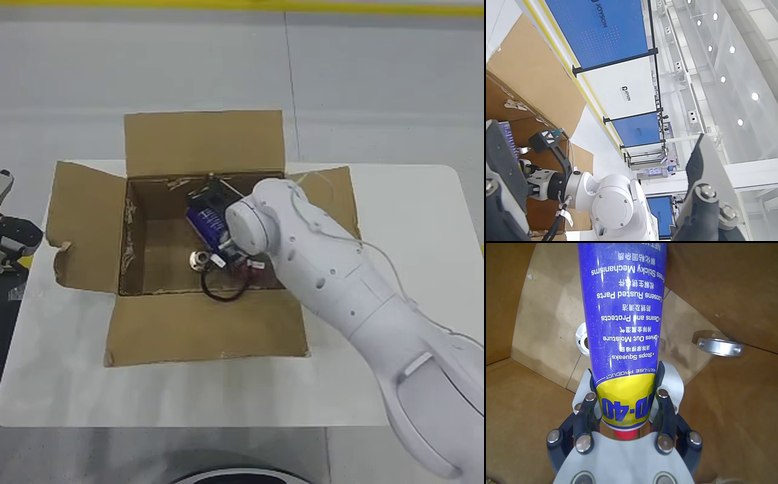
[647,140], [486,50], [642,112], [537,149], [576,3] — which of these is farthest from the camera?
[647,140]

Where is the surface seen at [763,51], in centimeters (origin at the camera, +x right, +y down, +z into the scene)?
(337.9, -179.0, 569.6)

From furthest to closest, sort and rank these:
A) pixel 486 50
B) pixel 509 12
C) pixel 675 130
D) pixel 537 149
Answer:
pixel 675 130 → pixel 509 12 → pixel 486 50 → pixel 537 149

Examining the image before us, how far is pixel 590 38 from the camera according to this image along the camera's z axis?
2456 millimetres

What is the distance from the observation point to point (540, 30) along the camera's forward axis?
2.078 m

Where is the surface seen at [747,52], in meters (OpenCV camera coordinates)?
(3.091, -1.829, 5.919)

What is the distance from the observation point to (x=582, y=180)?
37.9cm

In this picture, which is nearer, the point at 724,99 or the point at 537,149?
the point at 537,149

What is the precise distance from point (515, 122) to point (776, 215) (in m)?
6.931

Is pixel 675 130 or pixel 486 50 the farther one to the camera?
pixel 675 130

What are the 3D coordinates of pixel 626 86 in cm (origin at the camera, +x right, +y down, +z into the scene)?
(-9.0, -53.0, 323.8)

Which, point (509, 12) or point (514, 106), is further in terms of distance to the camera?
point (509, 12)

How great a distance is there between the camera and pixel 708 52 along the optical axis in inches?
271.04

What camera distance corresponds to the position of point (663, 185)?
6297 mm

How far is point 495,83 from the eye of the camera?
294 mm

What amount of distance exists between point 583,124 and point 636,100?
1.015m

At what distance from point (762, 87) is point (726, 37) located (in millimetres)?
1790

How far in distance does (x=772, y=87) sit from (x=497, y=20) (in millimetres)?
6195

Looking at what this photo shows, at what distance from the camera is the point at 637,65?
2.883 m

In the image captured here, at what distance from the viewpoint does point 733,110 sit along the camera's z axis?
21.039 ft

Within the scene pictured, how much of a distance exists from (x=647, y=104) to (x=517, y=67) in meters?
3.331

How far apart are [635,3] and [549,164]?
6.936 feet

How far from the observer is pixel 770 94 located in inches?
220.52
